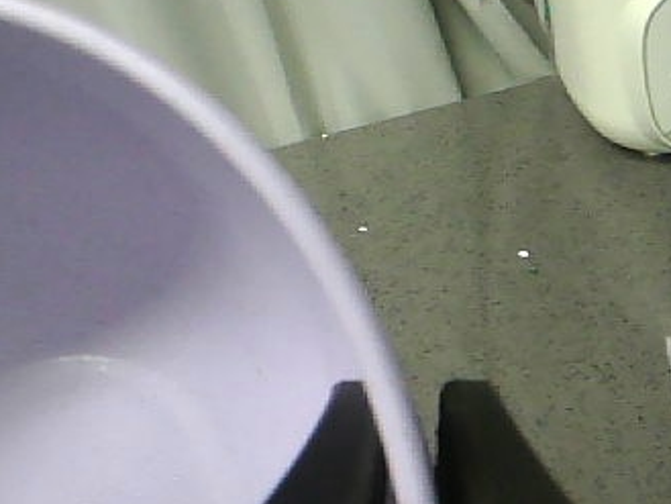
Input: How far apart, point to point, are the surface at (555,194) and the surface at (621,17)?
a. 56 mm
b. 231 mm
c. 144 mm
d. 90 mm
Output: c.
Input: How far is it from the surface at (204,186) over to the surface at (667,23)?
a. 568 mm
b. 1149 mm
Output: a.
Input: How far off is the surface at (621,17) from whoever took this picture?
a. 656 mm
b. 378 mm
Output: a.
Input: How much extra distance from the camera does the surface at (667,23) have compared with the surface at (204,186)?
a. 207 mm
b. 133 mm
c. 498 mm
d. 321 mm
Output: c.
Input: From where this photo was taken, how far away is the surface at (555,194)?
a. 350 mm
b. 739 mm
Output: b.
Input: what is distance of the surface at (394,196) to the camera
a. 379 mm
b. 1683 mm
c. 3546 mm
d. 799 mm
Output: d.
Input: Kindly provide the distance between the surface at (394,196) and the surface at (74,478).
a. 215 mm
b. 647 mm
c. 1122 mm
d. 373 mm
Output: b.
